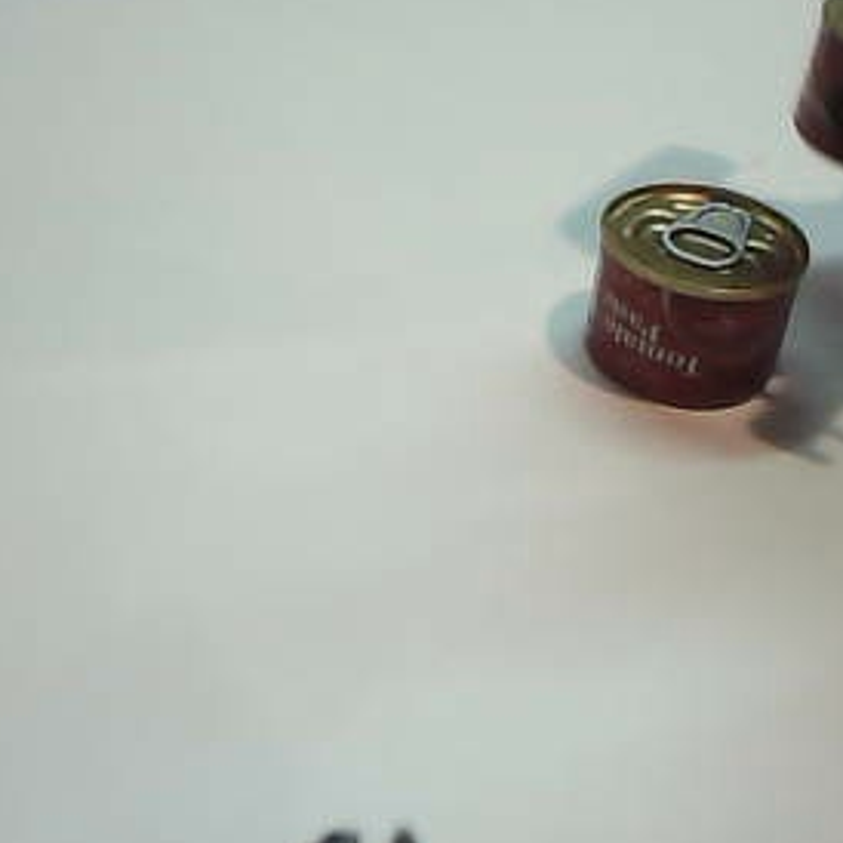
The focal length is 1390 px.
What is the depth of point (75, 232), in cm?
40.2
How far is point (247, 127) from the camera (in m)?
0.464
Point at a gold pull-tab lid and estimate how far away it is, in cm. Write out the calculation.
Position in the image: (703, 293)
Endpoints: (600, 221), (806, 259)
Apparent size = √((806 − 600)² + (259 − 221)²) = 209 px
True size ≈ 5.4 cm
Distance from the camera = focal length × true size ÷ apparent size = 1390 × 5.4 ÷ 209 = 35.9 cm
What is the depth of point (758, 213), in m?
0.378
